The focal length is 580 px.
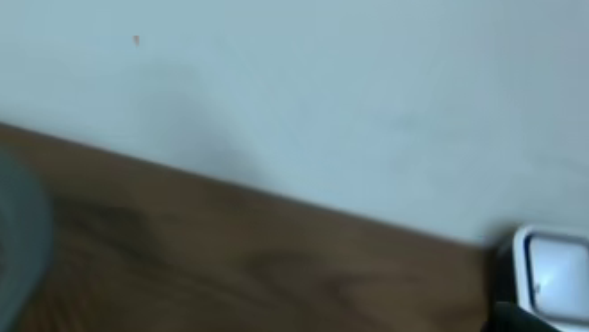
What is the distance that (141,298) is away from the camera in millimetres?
549

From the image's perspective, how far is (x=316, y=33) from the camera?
50.6cm

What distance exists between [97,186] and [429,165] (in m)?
0.352

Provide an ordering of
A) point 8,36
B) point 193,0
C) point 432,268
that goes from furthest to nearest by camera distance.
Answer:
point 432,268, point 8,36, point 193,0

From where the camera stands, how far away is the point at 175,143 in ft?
2.073

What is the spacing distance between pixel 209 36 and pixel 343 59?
125 mm

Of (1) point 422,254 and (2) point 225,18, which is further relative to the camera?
(1) point 422,254

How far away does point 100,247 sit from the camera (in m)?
0.577

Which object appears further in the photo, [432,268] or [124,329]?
[432,268]

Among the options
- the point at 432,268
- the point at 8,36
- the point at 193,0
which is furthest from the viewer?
the point at 432,268

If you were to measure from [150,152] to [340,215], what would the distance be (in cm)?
22.5

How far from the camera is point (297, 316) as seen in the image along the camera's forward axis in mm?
573

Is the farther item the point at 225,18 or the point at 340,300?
the point at 340,300

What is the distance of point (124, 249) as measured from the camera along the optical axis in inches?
22.89

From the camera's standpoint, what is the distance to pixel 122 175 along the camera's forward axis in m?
0.642

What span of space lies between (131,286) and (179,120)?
17.7 centimetres

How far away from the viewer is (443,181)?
23.53 inches

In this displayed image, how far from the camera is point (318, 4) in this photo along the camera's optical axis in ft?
1.597

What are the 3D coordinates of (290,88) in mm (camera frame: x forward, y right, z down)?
(553, -6, -74)

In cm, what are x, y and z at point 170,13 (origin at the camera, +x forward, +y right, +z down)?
(51.9, -11.5, -14.1)

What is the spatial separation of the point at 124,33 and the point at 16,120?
212 mm

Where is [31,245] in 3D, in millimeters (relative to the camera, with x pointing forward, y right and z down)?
(250, -118, 36)

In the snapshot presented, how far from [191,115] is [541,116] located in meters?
0.329
